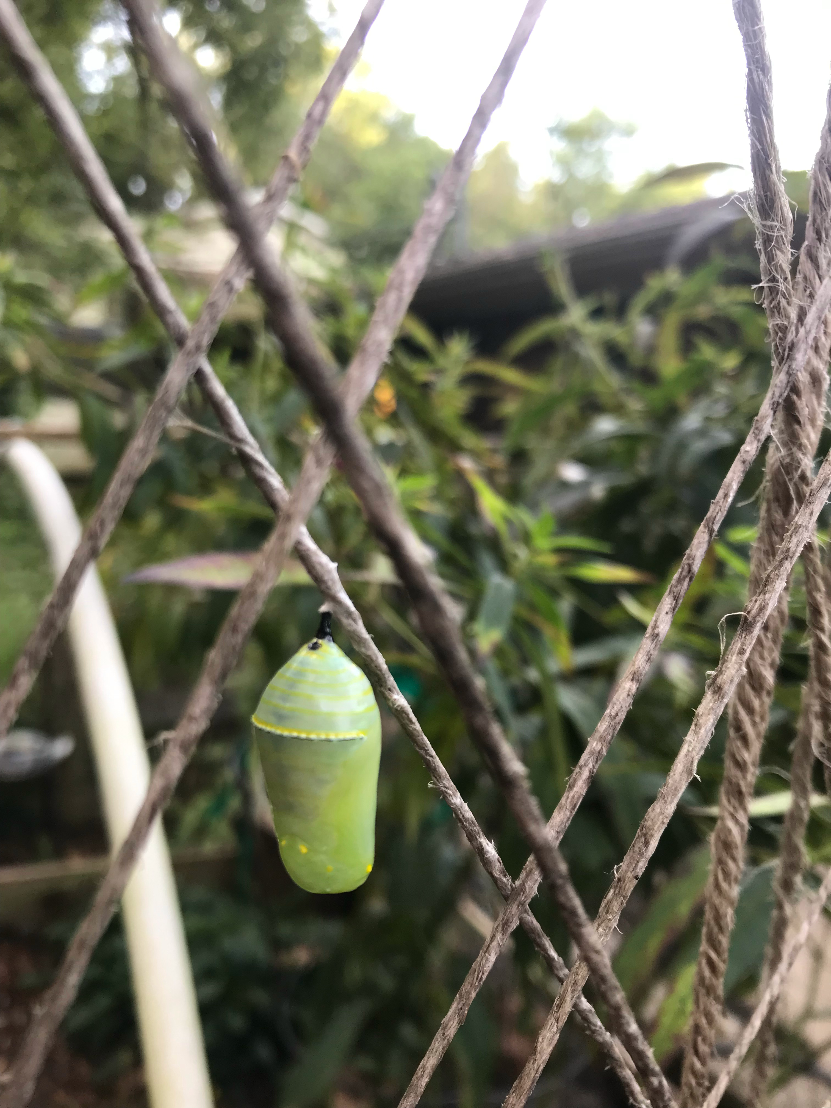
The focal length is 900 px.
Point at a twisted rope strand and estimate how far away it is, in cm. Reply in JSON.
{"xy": [391, 512], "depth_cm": 7.3}
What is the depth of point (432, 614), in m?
0.07
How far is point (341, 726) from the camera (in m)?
0.11
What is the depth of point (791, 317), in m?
0.11
